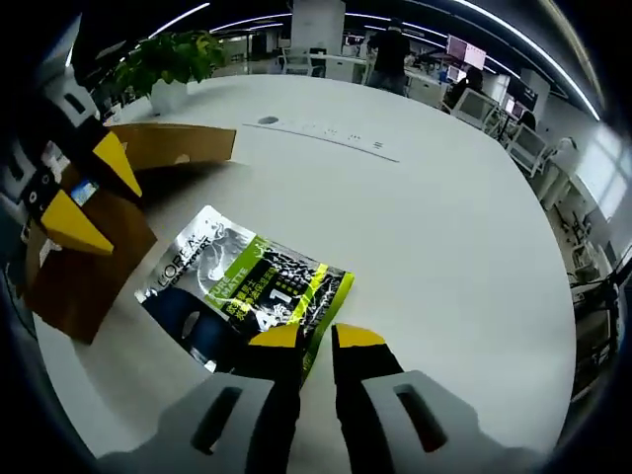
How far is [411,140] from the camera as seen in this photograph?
0.35 meters

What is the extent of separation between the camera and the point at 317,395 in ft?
0.35

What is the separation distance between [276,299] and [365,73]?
122.70 inches

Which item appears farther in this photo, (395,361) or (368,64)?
(368,64)

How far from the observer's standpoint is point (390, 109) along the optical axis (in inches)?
19.07

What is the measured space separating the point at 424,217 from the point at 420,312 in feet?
0.37

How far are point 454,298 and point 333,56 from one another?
3.21 meters

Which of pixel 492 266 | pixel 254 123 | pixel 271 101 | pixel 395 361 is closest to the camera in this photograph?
pixel 395 361

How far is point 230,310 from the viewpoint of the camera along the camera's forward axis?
0.14 meters

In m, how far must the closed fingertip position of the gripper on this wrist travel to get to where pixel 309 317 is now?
0.02

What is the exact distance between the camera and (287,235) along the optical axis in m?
0.19

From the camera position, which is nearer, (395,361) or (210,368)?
(395,361)

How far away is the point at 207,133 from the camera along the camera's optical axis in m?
0.18

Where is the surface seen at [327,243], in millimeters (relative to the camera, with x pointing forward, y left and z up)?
(185, -10, -9)

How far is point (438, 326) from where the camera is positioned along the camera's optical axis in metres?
0.14

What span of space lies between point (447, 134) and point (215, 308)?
23.69 inches

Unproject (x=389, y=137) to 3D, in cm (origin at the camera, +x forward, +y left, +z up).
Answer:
(34.3, -13.6, 17.9)

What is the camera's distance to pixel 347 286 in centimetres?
15.4

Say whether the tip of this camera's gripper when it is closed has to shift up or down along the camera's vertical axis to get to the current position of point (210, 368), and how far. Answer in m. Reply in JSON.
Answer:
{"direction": "down", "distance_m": 0.040}

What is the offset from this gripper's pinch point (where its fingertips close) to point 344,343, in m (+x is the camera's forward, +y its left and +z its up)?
(-0.046, -0.001, 0.007)

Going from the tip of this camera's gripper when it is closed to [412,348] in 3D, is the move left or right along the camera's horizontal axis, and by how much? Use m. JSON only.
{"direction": "right", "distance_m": 0.062}

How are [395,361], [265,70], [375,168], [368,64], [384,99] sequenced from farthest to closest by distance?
1. [265,70]
2. [368,64]
3. [384,99]
4. [375,168]
5. [395,361]

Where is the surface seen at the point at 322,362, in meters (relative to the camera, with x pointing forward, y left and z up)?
(0.123, -0.004, -0.088)

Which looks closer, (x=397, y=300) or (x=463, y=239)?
(x=397, y=300)

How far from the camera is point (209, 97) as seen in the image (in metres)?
0.53

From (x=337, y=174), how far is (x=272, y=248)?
5.17 inches

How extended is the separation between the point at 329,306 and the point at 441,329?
0.10 m
